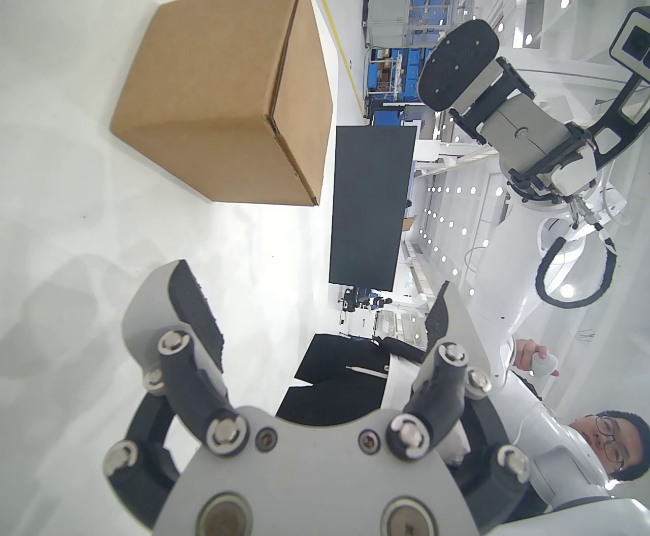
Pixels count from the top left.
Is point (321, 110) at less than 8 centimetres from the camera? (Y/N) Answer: N
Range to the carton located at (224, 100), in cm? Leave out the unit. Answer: 9.2
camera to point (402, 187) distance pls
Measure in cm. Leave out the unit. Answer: 104.7
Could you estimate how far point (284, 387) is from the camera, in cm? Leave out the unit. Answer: 40.1
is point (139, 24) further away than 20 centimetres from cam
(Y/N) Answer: N
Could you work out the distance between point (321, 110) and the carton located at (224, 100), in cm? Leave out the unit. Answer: 7.2
